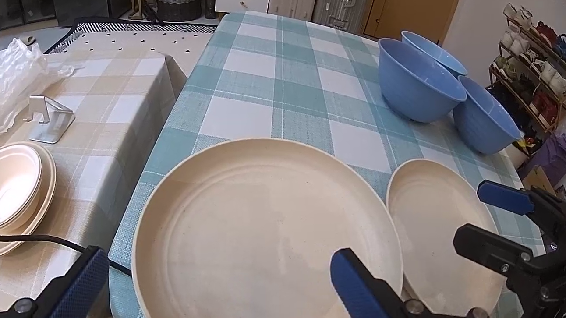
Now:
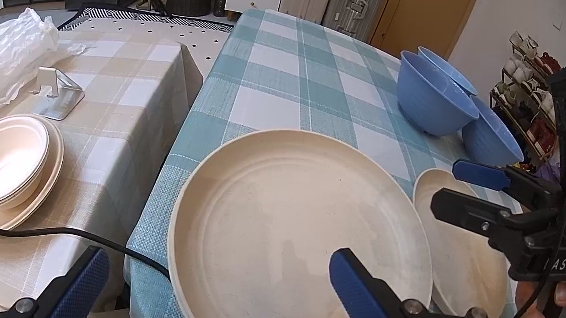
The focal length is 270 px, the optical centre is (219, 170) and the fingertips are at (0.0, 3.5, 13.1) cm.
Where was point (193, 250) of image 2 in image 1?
[157, 259]
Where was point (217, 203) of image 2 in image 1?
[181, 215]
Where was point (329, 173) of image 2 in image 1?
[296, 176]
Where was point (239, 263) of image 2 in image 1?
[201, 270]
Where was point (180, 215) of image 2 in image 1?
[142, 229]
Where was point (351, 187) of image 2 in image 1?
[319, 189]
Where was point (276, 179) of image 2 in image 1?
[241, 187]
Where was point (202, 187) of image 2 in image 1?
[166, 201]
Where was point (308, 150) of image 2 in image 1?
[273, 157]
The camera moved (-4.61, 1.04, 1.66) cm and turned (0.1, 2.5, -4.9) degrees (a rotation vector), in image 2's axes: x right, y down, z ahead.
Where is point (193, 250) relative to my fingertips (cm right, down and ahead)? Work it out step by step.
Same point in image 1: (157, 259)
Lens distortion: small
With the camera's turn undone = (157, 259) rotated by (-0.1, -2.5, 4.9) degrees = (137, 254)
Parallax in x = 137 - 193 = -56 px
Pixels from centre = 137 - 219 = -82 px
Depth = (focal length * move right - pixels from centre * move ahead) / parallax = (270 * (-4.61) - (-82) * 1.66) / (-56) = (-1244.7 - (-136.12)) / (-56) = -1108.58 / (-56) = 19.8 cm
Right of the camera ≈ -1.9 cm
Down from the camera ≈ 6.1 cm
From the fingertips = (right, down, depth) - fingertips = (-1.9, 6.1, 19.8) - (0.0, 3.5, 13.1) = (-1.9, 2.6, 6.7) cm
Would closing now pinch that exact spot? no
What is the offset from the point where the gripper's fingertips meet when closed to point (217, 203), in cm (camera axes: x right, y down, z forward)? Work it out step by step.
Same point in image 1: (181, 215)
Lens distortion: small
With the camera's turn undone = (181, 215) rotated by (-0.1, -2.5, 4.9) degrees = (165, 212)
Parallax in x = 165 - 217 = -52 px
Pixels from centre = 165 - 219 = -54 px
Depth = (focal length * move right - pixels from centre * move ahead) / parallax = (270 * (-4.61) - (-54) * 1.66) / (-52) = (-1244.7 - (-89.64)) / (-52) = -1155.06 / (-52) = 22.2 cm
Right of the camera = (x - centre x) * depth / focal length = (217 - 219) * 22.2 / 270 = -0.2 cm
Down from the camera = (y - centre y) * depth / focal length = (203 - 170) * 22.2 / 270 = 2.7 cm
From the fingertips = (right, down, depth) - fingertips = (-0.2, 2.7, 22.2) - (0.0, 3.5, 13.1) = (-0.2, -0.8, 9.1) cm
Would closing now pinch that exact spot? no
